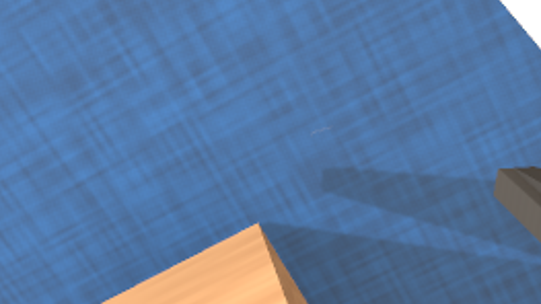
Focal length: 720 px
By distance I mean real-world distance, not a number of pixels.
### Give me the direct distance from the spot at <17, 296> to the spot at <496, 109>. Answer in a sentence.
The segment joining the spot at <17, 296> and the spot at <496, 109> has a length of 10.9 centimetres.

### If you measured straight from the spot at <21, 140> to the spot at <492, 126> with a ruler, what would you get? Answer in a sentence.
The direct distance between the spot at <21, 140> and the spot at <492, 126> works out to 9.6 centimetres.

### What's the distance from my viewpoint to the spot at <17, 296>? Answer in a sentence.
From the viewpoint of this photo, the spot at <17, 296> is 15.5 centimetres away.

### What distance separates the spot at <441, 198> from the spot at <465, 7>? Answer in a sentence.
The estimated distance from the spot at <465, 7> to the spot at <441, 198> is 4.1 centimetres.

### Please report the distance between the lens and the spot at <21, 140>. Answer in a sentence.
The camera is separated from the spot at <21, 140> by 14.0 centimetres.

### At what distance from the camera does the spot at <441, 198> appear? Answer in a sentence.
The estimated depth of the spot at <441, 198> from the camera is 16.4 centimetres.

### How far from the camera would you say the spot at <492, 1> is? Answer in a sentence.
The distance from the camera to the spot at <492, 1> is 14.8 centimetres.

